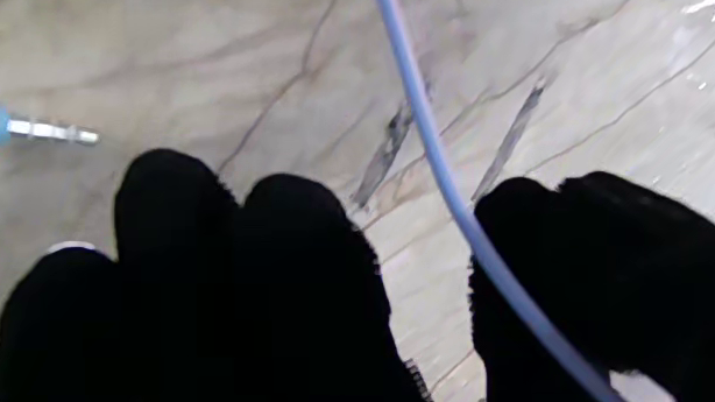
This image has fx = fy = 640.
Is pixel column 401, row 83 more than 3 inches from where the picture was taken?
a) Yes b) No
a) Yes
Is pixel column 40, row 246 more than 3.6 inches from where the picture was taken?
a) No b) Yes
b) Yes
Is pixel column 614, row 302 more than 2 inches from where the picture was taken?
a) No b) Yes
b) Yes
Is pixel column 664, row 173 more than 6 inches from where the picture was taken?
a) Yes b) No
a) Yes
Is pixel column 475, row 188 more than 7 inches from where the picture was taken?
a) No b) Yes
b) Yes
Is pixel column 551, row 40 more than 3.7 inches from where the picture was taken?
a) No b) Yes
b) Yes
